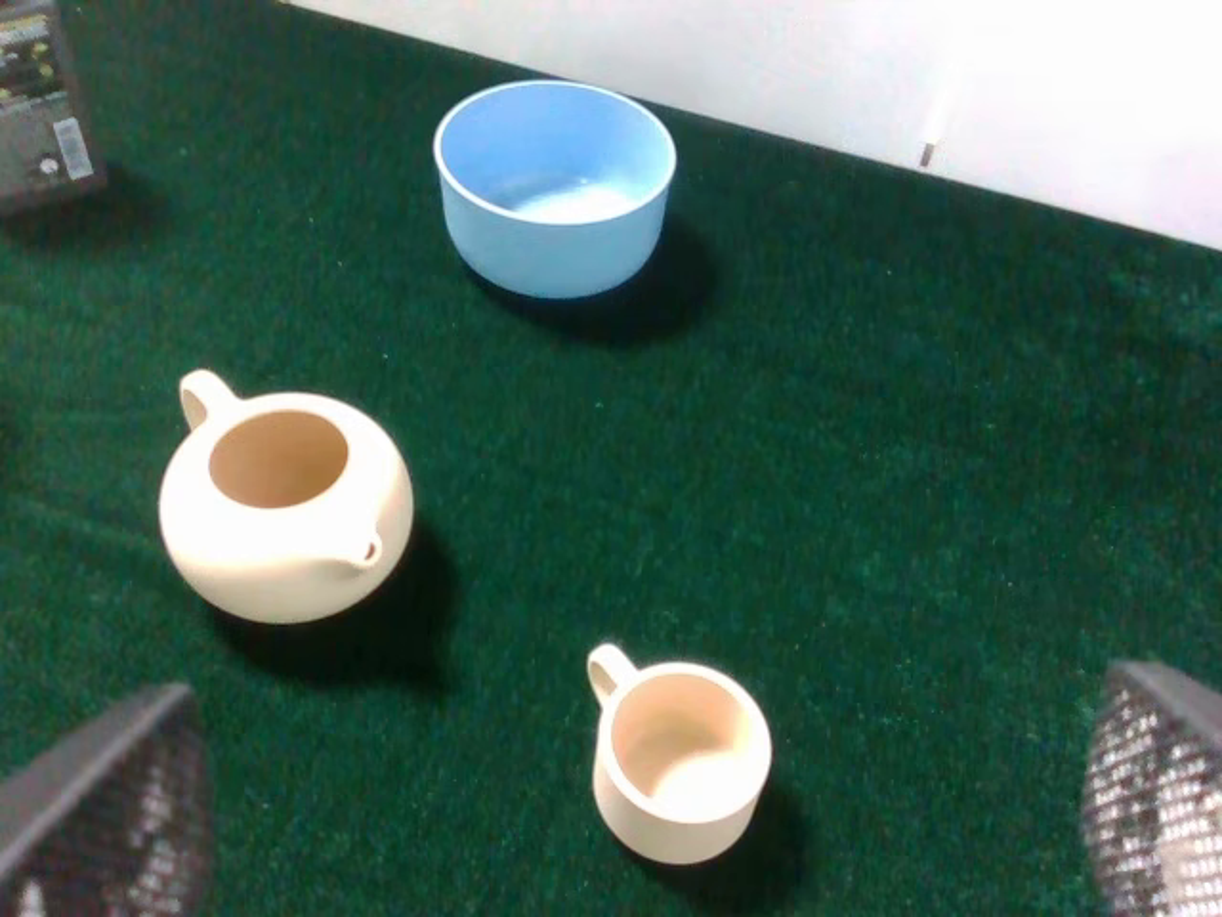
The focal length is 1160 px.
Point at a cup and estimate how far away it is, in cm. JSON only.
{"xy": [684, 744], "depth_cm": 41.1}
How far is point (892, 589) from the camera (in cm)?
46.8
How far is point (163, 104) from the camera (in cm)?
64.9
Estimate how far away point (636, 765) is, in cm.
40.5
